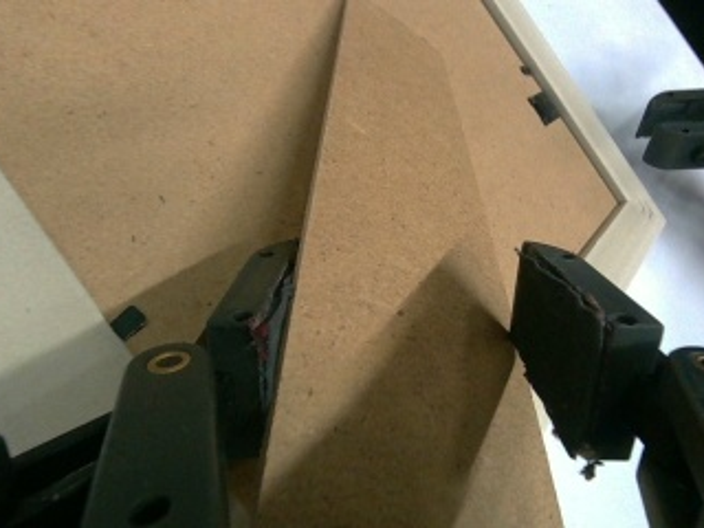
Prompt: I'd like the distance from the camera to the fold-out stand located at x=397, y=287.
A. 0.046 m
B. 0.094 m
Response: B

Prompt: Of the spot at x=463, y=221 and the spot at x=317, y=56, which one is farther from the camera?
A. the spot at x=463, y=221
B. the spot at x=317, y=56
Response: B

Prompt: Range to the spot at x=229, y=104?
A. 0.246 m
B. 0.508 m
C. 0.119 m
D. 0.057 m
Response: C

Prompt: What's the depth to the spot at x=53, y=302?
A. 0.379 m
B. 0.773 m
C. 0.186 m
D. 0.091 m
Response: D

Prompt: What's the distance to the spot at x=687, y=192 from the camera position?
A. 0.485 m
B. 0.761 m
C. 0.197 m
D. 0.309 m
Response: D

